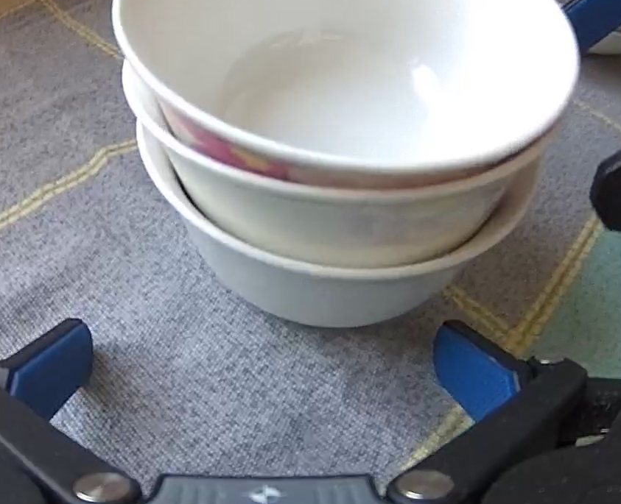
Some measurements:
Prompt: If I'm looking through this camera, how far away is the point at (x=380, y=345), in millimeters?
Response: The estimated depth of the point at (x=380, y=345) from the camera is 160 millimeters.

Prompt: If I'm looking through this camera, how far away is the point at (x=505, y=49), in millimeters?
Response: The estimated depth of the point at (x=505, y=49) from the camera is 135 millimeters.

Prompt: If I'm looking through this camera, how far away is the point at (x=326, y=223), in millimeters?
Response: The estimated depth of the point at (x=326, y=223) from the camera is 100 millimeters.

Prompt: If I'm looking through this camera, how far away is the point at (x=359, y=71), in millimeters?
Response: The estimated depth of the point at (x=359, y=71) from the camera is 165 millimeters.

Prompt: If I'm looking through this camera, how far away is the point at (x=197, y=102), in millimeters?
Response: The estimated depth of the point at (x=197, y=102) from the camera is 137 millimeters.

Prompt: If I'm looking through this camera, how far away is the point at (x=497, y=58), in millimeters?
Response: The estimated depth of the point at (x=497, y=58) from the camera is 138 millimeters.

